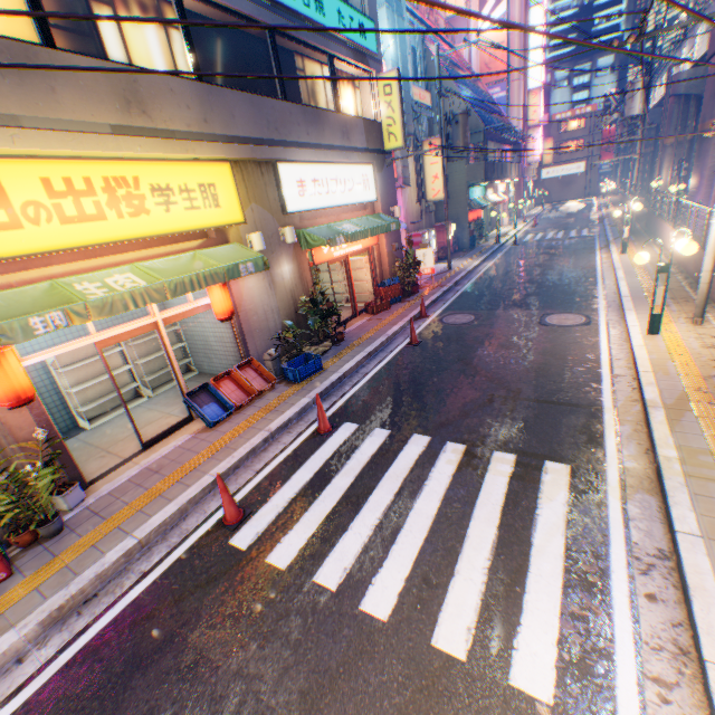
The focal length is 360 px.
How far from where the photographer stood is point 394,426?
7.10m

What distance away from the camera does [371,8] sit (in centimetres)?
1270

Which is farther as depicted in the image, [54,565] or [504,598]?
[54,565]

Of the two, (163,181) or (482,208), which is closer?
(163,181)

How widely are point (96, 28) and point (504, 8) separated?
44.0 meters

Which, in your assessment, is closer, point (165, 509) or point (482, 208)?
point (165, 509)

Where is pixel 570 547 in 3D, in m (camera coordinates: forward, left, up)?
(4.22, -2.51, -2.25)

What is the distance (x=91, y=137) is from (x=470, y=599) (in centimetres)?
863

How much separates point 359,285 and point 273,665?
13614 mm

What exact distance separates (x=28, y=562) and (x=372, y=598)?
194 inches

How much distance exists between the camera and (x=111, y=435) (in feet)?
26.9

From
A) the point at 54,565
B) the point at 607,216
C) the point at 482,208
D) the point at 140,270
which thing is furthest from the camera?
the point at 607,216

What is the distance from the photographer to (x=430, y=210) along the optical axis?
22656 mm

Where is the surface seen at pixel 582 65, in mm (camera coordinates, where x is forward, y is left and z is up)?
(71938, -45298, 58786)

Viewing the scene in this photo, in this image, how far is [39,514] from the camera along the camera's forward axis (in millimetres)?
5340

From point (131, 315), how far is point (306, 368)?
5.07 meters

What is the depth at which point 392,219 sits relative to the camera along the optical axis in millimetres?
14086

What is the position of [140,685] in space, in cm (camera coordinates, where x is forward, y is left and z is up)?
(360, 219, -331)

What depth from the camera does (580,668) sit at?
3.18m

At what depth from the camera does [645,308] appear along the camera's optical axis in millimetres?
10125

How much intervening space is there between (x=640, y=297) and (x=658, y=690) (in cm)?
1118

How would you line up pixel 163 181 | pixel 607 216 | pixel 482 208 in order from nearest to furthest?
pixel 163 181 < pixel 482 208 < pixel 607 216

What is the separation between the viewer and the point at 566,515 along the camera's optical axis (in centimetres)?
463
